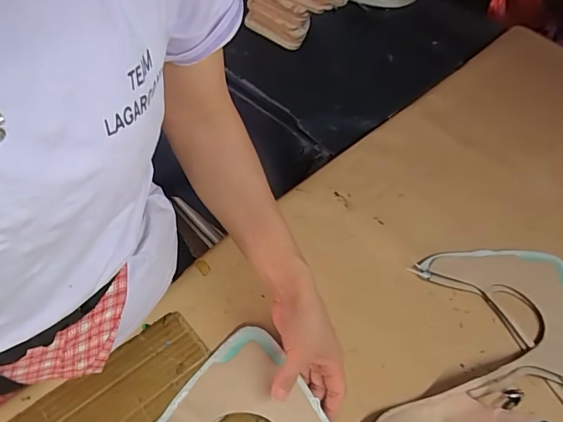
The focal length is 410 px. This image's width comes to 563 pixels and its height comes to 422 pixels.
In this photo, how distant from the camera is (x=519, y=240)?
629 millimetres

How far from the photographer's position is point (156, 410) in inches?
15.58

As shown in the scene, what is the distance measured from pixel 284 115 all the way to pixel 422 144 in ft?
0.760

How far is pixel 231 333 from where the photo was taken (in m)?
0.469

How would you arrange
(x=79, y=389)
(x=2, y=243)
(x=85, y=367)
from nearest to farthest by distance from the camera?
(x=2, y=243), (x=85, y=367), (x=79, y=389)

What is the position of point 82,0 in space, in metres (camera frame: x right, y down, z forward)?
(-0.091, -0.093, 0.186)

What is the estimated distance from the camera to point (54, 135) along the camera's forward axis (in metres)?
0.199

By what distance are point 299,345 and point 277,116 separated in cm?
47.8

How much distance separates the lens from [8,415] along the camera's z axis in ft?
1.172

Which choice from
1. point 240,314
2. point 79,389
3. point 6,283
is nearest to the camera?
point 6,283

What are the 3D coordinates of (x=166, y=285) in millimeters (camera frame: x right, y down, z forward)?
(-127, 82, 429)

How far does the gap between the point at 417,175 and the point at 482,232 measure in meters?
0.126

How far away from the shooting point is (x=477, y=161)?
745 millimetres

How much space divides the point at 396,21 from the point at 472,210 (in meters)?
0.569

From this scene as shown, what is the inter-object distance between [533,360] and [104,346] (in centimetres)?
50.8

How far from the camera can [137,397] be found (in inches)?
15.69

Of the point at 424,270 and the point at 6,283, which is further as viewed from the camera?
the point at 424,270

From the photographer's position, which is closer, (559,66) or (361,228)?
(361,228)

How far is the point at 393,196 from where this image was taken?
659 mm

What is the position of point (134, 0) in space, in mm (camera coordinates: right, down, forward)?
(-76, -104, 213)

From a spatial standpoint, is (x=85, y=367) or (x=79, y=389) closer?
(x=85, y=367)

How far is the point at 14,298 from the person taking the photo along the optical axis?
248 mm

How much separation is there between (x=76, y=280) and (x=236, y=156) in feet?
0.659
